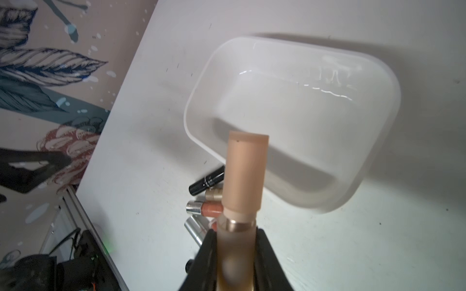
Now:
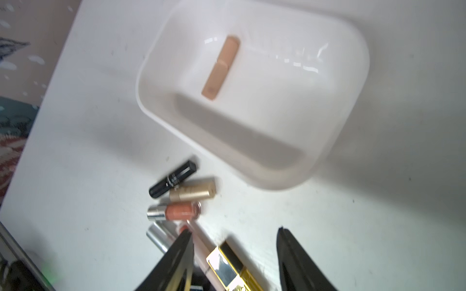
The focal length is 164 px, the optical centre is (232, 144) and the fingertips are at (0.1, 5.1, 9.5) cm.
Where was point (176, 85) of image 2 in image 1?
[214, 111]
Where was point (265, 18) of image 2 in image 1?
[296, 55]
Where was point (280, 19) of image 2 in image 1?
[310, 56]
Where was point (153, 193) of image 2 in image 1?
[192, 191]
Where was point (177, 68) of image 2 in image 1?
[216, 96]
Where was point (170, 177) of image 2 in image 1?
[206, 179]
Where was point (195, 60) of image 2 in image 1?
[231, 88]
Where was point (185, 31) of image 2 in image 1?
[224, 67]
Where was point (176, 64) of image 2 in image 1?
[216, 93]
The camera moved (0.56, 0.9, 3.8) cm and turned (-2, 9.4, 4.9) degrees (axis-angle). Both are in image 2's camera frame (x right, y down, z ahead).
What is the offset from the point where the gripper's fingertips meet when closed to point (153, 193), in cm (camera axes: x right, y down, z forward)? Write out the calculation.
In image 1: (192, 191)
Lens distortion: small
Without the rotation = (192, 191) rotated by (2, -9.4, -4.9) degrees = (167, 192)
Parallax in x = 167 - 153 = 14 px
Pixels from centre = 167 - 232 = -65 px
Depth = (focal length * move right - pixels from centre * move ahead) / parallax = (164 * 0.56 - (-65) * 3.8) / 14 = (91.84 - (-247)) / 14 = 338.84 / 14 = 24.2 cm
Right of the camera ≈ -11.8 cm
Down from the camera ≈ 6.9 cm
From the fingertips = (right, down, depth) - fingertips = (-11.8, 6.9, 24.2) - (0.1, 5.1, 9.5) = (-11.9, 1.8, 14.7) cm
Would the fingertips close on that exact spot? no
